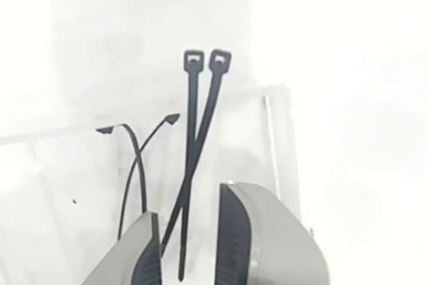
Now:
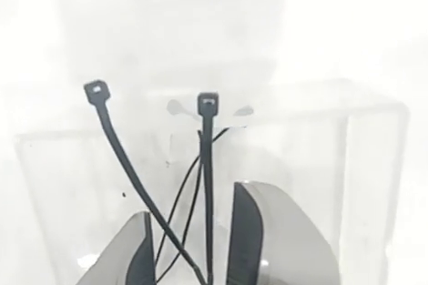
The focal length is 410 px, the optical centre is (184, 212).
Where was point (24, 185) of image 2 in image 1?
out of view
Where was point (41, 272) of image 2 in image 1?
[9, 284]
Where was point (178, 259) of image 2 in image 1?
hidden
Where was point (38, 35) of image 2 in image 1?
out of view
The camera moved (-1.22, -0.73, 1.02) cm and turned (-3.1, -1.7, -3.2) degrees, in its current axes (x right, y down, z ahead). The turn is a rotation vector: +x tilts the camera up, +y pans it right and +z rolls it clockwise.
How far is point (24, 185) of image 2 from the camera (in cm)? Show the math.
Match in image 1: out of view, so can't triangulate
Estimated depth ~ 15.3 cm
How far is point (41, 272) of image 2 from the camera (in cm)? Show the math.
Match in image 1: (9, 284)
Lens distortion: small
With the camera's turn undone = (9, 284) rotated by (3.1, 1.7, 3.2) degrees = (21, 251)
Disparity in y = 251 - 272 = -21 px
Pixels from centre = 251 - 212 = 39 px
Depth = (focal length * move down - pixels from centre * move ahead) / disparity = (410 * (-0.73) - 39 * 1.02) / (-21) = (-299.3 - 39.78) / (-21) = -339.08 / (-21) = 16.1 cm
